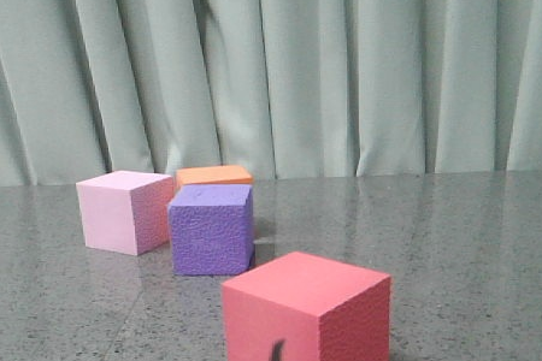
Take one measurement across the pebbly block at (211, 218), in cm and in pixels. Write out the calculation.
Physical span ≈ 7.5 cm
Edge pixels: (211, 184), (211, 273)
Span in pixels = 273 - 184 = 89 px
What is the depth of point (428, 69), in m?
0.716
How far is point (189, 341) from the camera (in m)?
0.368
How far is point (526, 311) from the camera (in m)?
0.384
